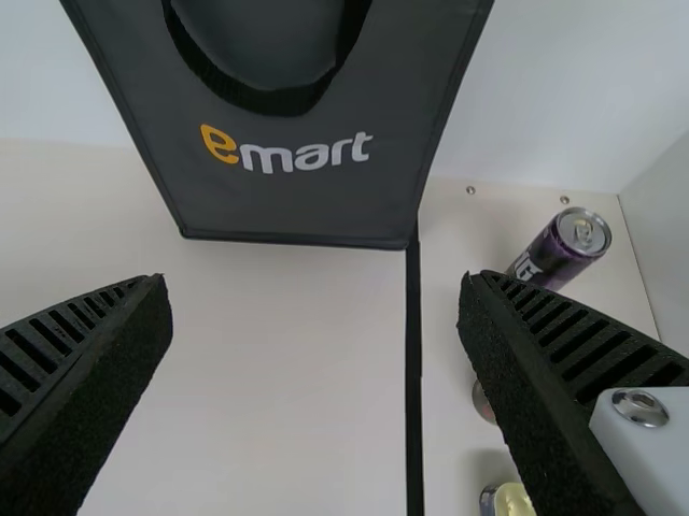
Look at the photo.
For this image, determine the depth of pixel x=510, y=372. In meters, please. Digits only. 0.083
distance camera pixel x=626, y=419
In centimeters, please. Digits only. 5.9
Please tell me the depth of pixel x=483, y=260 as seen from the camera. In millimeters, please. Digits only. 556
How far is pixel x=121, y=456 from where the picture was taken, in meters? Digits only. 0.416
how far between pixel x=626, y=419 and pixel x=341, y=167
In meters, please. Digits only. 0.358
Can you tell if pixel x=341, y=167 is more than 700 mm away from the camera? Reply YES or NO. NO
